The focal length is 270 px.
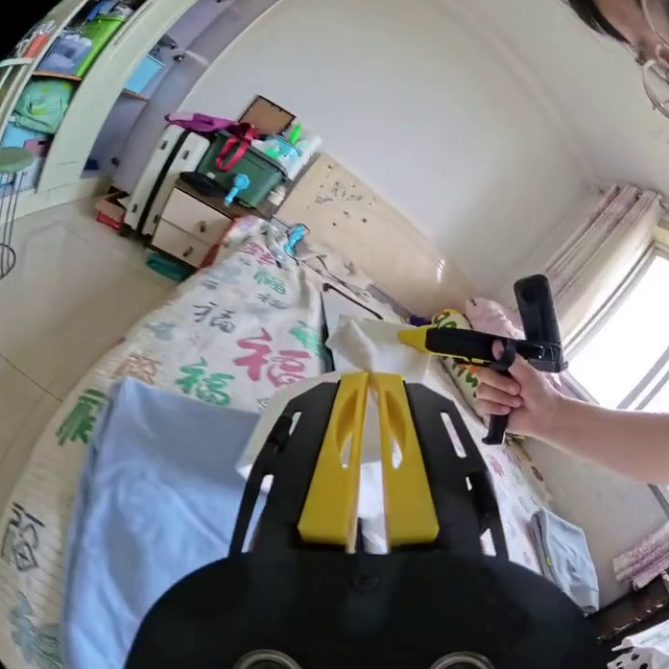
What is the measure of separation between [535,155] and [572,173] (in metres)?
0.83

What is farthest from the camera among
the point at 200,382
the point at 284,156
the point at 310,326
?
the point at 284,156

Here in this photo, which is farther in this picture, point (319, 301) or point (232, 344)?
point (319, 301)

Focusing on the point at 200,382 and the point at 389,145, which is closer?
the point at 200,382

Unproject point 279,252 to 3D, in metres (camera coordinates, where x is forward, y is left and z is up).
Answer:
(2.021, 0.423, 0.623)

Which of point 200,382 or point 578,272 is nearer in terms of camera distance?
point 200,382

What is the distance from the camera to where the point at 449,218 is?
298.8cm

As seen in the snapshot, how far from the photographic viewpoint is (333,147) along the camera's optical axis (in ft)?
8.47

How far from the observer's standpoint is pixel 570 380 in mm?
2150

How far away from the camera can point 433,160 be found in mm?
2672

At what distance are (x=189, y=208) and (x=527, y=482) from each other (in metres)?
3.63

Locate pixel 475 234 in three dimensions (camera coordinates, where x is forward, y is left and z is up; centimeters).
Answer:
(308.8, -177.4, 135.2)

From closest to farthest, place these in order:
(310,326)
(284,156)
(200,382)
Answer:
(200,382), (310,326), (284,156)

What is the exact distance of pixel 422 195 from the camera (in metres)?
2.86

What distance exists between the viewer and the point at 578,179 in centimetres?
264.6

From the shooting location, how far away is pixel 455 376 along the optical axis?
2.42 meters

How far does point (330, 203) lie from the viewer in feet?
9.12

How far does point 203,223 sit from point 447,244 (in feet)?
8.95

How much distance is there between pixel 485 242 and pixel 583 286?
4.549 ft

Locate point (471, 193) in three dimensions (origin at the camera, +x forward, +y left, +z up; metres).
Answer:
(2.848, -1.622, 1.813)

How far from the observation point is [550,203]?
2.86 meters

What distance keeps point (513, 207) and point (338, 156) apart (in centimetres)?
234.1

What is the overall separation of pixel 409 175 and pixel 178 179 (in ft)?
7.76
